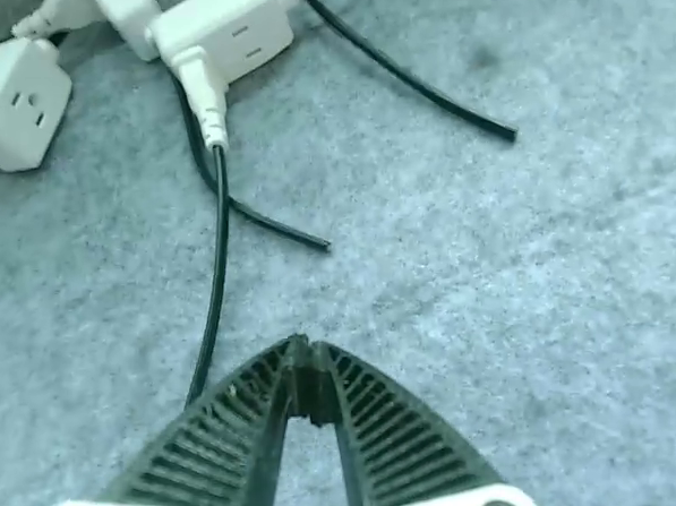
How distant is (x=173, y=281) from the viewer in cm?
18.5

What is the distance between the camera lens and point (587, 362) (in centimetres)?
14.1

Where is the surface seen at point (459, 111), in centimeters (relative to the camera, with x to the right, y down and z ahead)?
(4.3, -5.1, 18.2)

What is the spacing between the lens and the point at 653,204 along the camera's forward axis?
0.507 ft

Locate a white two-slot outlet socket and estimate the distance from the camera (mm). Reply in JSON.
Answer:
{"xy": [223, 32], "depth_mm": 193}

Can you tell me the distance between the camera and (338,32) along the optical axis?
0.707 feet

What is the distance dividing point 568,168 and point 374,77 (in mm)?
82

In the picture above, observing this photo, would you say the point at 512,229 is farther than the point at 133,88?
No

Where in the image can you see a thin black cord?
(219,271)

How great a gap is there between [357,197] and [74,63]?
0.535ft

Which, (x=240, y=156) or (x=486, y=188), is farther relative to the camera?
(x=240, y=156)

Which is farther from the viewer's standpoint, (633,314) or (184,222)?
(184,222)

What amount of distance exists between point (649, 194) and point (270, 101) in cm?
14.1

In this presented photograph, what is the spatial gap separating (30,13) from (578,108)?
274 mm

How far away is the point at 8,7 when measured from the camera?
281 mm

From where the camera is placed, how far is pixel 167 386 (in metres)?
0.169

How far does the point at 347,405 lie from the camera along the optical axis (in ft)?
0.329

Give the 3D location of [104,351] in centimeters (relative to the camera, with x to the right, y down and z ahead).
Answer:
(-8.1, 3.4, 18.0)

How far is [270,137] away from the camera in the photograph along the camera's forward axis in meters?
0.201
